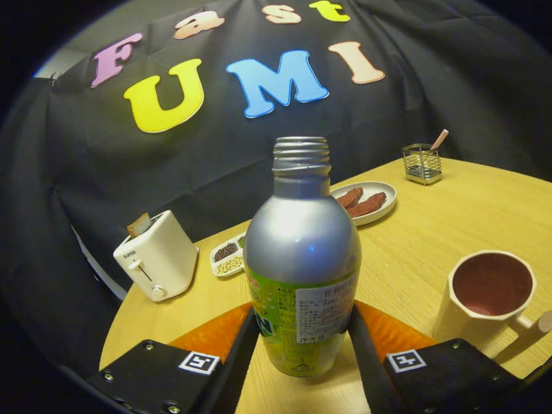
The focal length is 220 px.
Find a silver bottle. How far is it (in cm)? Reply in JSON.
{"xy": [301, 237], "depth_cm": 8.8}
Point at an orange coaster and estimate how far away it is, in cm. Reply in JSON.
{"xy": [397, 336], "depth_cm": 8.9}
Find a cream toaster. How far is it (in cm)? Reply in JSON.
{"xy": [157, 257], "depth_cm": 34.8}
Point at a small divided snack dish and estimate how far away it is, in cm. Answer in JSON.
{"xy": [227, 256], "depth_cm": 47.5}
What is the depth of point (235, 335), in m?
0.097
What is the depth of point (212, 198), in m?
0.669
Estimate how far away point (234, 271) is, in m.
0.404
